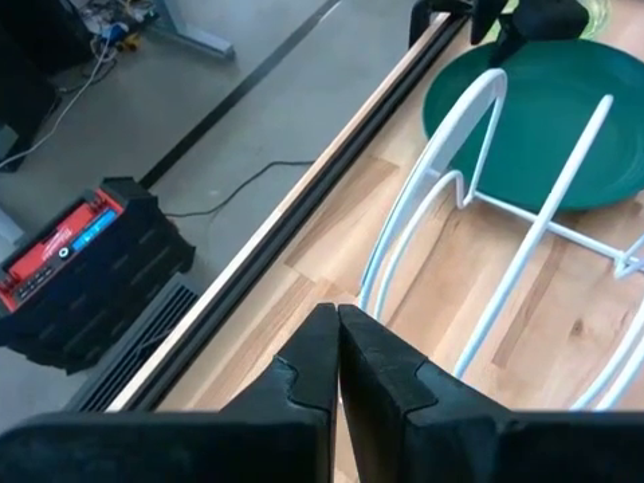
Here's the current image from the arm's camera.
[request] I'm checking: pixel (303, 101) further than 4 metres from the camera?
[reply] No.
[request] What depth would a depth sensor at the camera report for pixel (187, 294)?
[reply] 0.798 metres.
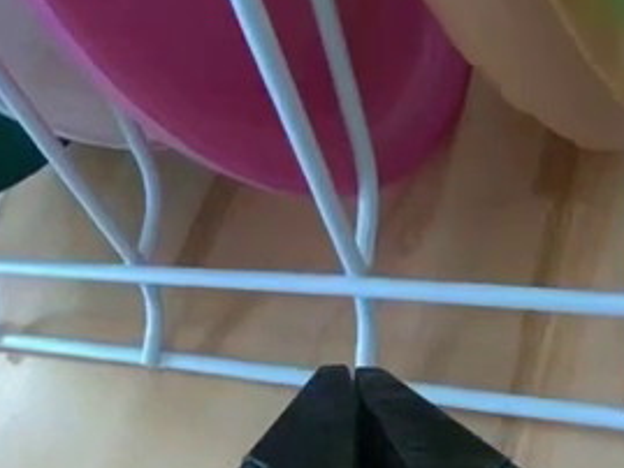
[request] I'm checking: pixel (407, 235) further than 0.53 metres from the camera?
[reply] No.
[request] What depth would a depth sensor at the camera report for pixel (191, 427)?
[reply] 0.224 metres.
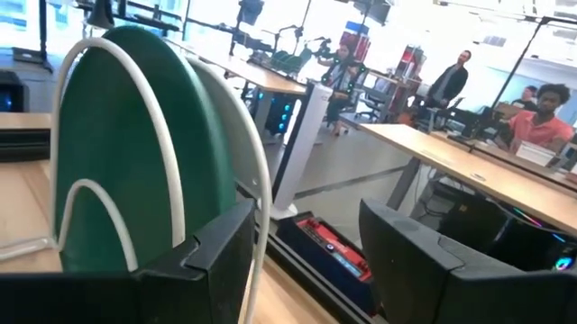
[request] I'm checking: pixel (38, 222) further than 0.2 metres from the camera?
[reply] Yes.
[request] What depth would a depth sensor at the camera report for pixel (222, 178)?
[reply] 0.156 metres.
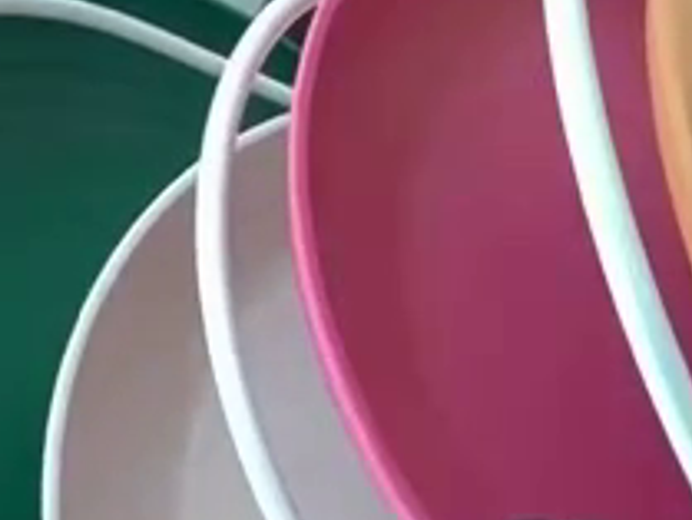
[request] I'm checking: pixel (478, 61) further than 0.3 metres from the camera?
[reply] No.
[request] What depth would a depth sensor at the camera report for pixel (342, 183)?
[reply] 0.183 metres.
